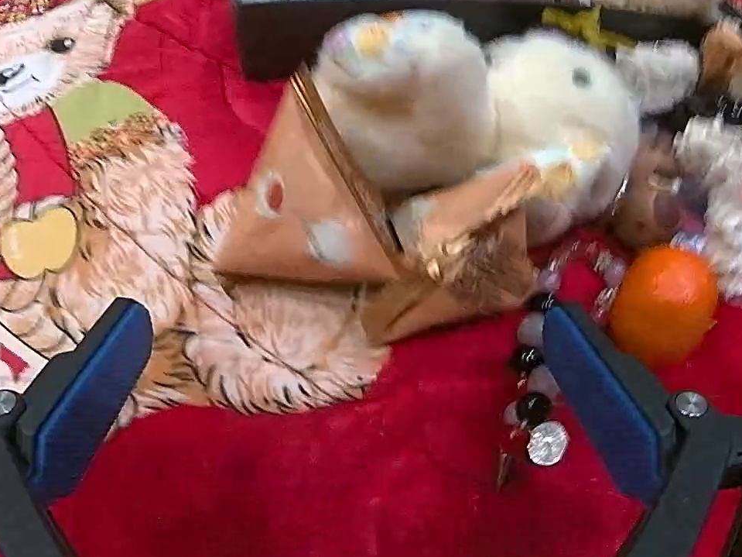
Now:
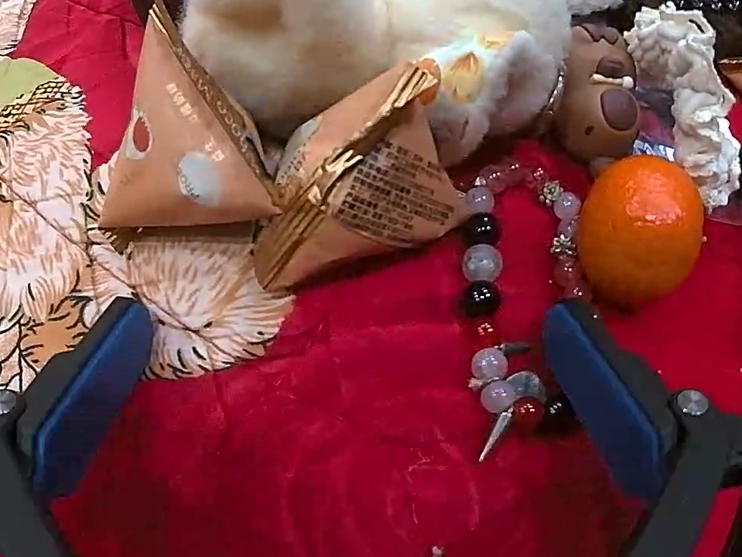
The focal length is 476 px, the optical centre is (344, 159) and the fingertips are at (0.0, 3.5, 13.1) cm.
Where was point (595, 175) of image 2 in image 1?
[634, 258]
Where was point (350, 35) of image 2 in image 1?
[466, 130]
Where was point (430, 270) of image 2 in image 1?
[506, 336]
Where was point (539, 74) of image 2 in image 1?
[612, 181]
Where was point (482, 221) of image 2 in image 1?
[547, 297]
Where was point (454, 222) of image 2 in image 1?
[527, 297]
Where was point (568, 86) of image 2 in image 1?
[628, 188]
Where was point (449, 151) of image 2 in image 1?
[534, 237]
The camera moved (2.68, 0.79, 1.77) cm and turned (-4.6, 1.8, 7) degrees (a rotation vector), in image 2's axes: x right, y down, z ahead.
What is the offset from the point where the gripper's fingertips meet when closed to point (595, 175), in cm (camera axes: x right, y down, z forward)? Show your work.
Same point in image 1: (634, 258)
Lens distortion: too large to triangulate
Estimated depth ≈ 12.6 cm
Right of the camera ≈ 7.4 cm
Down from the camera ≈ 0.5 cm
From the fingertips = (right, down, depth) - fingertips = (7.4, 0.5, 12.6) - (0.0, 3.5, 13.1) = (7.4, -3.0, -0.5) cm
Between the fingers? no
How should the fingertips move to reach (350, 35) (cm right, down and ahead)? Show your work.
Same point in image 1: (466, 130)
Lens distortion: small
With the camera's turn undone = (466, 130) rotated by (4.6, -1.8, -7) degrees = (445, 78)
Shift in x = 445 - 350 = 95 px
Pixels from centre = 445 - 344 = 101 px
Depth = (focal length × move right - pixels from centre × move ahead) / shift = (476 × 2.68 - 101 × 1.77) / 95 = (1275.68 - 178.77) / 95 = 1096.91 / 95 = 11.5 cm
Right of the camera = (x - centre x) × depth / focal length = (350 - 344) × 11.5 / 476 = 0.1 cm
Down from the camera = (y - centre y) × depth / focal length = (35 - 159) × 11.5 / 476 = -3.0 cm
From the fingertips = (right, down, depth) - fingertips = (0.1, -3.0, 11.5) - (0.0, 3.5, 13.1) = (0.1, -6.5, -1.6) cm
Between the fingers? no
